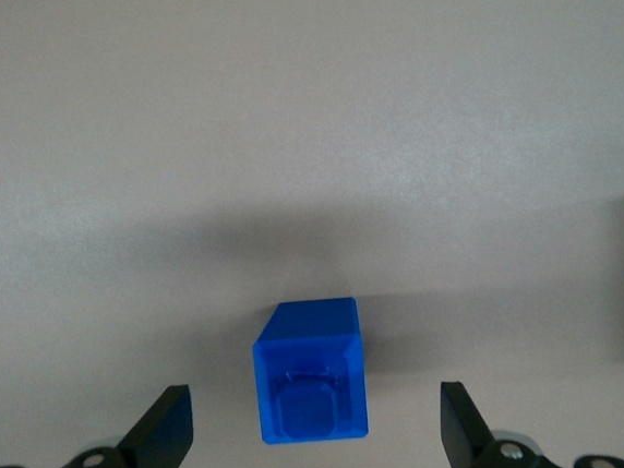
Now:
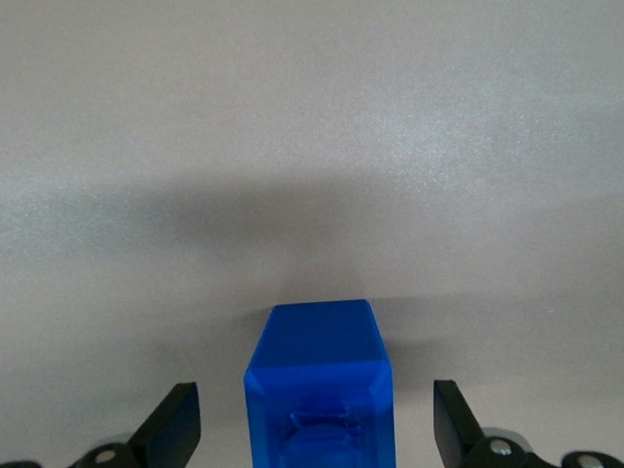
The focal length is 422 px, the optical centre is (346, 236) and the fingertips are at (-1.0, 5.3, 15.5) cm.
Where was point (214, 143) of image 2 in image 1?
[230, 174]
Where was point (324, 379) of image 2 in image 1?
[310, 347]
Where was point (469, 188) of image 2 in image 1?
[433, 205]
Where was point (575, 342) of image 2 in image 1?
[527, 331]
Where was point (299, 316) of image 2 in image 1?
[297, 309]
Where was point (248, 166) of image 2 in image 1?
[256, 191]
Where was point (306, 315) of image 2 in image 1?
[302, 309]
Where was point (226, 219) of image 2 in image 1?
[240, 234]
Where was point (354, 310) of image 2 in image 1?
[340, 304]
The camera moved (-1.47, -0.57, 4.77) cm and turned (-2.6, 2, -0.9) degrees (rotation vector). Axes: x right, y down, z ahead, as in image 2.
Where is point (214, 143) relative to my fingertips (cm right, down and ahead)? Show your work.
In image 1: (230, 174)
Lens distortion: small
Without the rotation = (230, 174) rotated by (2.6, -2, 0.9) degrees = (214, 152)
Parallax in y = 152 − 143 = 9 px, too small to triangulate
Depth ≈ 18.8 cm
Right of the camera = (x − centre x) × depth ÷ focal length = (214 − 346) × 18.8 ÷ 422 = -5.9 cm
Down from the camera = (y − centre y) × depth ÷ focal length = (143 − 236) × 18.8 ÷ 422 = -4.1 cm
From the fingertips = (right, down, depth) − fingertips = (-5.9, -4.1, 18.8) − (-1.0, 5.3, 15.5) = (-4.9, -9.4, 3.3) cm
Between the fingers? no
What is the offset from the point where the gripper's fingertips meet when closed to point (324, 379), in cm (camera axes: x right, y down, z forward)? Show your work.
In image 1: (310, 347)
Lens distortion: small
Without the rotation = (310, 347) rotated by (2.6, -2, 0.9) degrees = (294, 326)
Parallax in y = 326 − 379 = -53 px
Pixels from centre = 326 − 236 = 90 px
Depth = (focal length × move down − pixels from centre × move ahead) ÷ parallax = (422 × (-0.57) − 90 × 4.77) ÷ (-53) = (-240.54 − 429.3) ÷ (-53) = -669.84 ÷ (-53) = 12.6 cm
Right of the camera = (x − centre x) × depth ÷ focal length = (324 − 346) × 12.6 ÷ 422 = -0.7 cm
Down from the camera = (y − centre y) × depth ÷ focal length = (379 − 236) × 12.6 ÷ 422 = 4.3 cm
From the fingertips = (right, down, depth) − fingertips = (-0.7, 4.3, 12.6) − (-1.0, 5.3, 15.5) = (0.3, -1.0, -2.9) cm
Between the fingers? maybe
